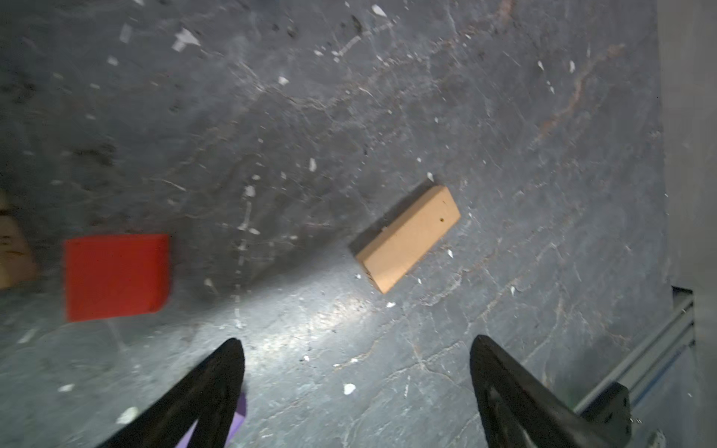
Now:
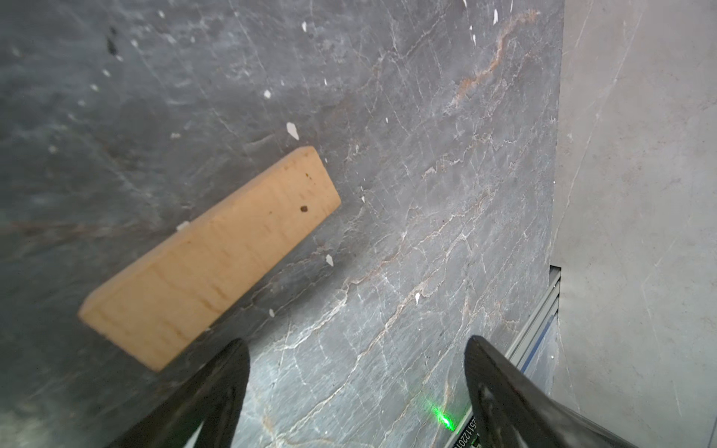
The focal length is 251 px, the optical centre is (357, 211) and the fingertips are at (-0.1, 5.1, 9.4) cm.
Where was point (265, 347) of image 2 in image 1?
[416, 301]
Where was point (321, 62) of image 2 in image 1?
[445, 136]
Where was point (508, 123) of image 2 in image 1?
[594, 146]
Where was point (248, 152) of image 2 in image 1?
[410, 190]
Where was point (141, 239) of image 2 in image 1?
[370, 234]
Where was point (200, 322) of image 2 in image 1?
[395, 278]
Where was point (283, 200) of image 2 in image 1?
[432, 215]
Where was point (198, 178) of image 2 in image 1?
[390, 205]
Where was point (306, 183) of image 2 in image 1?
[442, 205]
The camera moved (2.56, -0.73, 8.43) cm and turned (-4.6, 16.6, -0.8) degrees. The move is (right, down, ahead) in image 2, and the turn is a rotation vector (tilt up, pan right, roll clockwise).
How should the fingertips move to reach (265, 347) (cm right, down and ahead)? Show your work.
Match in image 1: (416, 301)
Lens distortion: small
With the camera's turn undone = (416, 301) rotated by (4.6, -16.6, 0.8) degrees = (341, 277)
Parallax in x = 341 - 265 = 76 px
Pixels from centre = 341 - 357 = -16 px
Depth = (focal length × move right - pixels from centre × move ahead) / parallax = (251 × 2.56 - (-16) × 8.43) / 76 = (642.56 - (-134.88)) / 76 = 777.44 / 76 = 10.2 cm
Right of the camera ≈ -3.8 cm
Down from the camera ≈ 5.2 cm
From the fingertips = (right, down, depth) - fingertips = (-3.8, 5.2, 10.2) - (-0.1, 5.1, 9.4) = (-3.7, 0.1, 0.8) cm
Between the fingers? maybe
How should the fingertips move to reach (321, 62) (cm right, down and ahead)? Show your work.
Match in image 1: (445, 136)
Lens distortion: small
With the camera's turn undone = (445, 136) rotated by (4.6, -16.6, 0.8) degrees = (371, 119)
Parallax in y = 119 - 62 = 57 px
Pixels from centre = 119 - 211 = -92 px
Depth = (focal length × move down - pixels from centre × move ahead) / parallax = (251 × (-0.73) - (-92) × 8.43) / 57 = (-183.23 - (-775.56)) / 57 = 592.33 / 57 = 10.4 cm
Right of the camera ≈ -1.5 cm
Down from the camera ≈ -5.8 cm
From the fingertips = (right, down, depth) - fingertips = (-1.5, -5.8, 10.4) - (-0.1, 5.1, 9.4) = (-1.4, -10.9, 1.0) cm
Between the fingers? no
